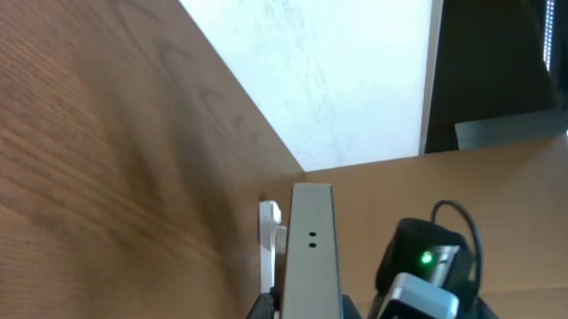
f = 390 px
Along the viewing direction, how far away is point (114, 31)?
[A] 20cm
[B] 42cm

[B]

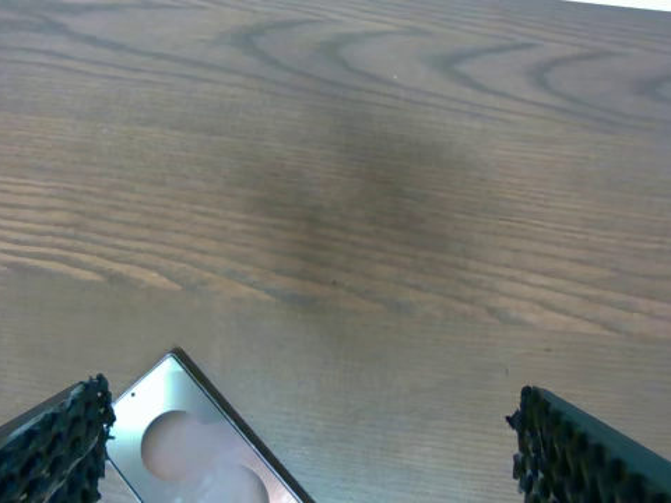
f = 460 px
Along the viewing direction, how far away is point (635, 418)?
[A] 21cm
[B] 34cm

[B]

